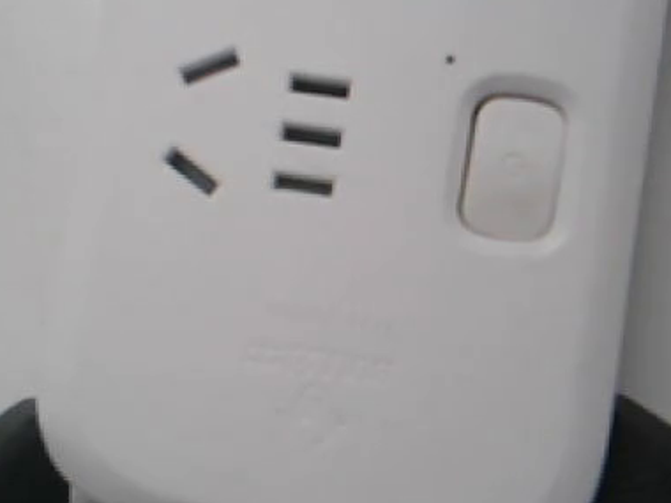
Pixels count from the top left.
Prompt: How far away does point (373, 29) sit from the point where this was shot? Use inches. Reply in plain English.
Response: The distance from the camera to point (373, 29) is 4.2 in.

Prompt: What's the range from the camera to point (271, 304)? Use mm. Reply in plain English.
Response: In this image, the depth of point (271, 304) is roughly 104 mm.

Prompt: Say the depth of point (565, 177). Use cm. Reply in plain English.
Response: The distance from the camera to point (565, 177) is 10.5 cm.

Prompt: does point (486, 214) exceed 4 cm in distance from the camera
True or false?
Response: True

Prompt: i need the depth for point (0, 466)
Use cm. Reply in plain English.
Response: The distance between the lens and point (0, 466) is 10.1 cm.

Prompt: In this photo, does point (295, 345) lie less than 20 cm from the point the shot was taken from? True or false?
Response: True

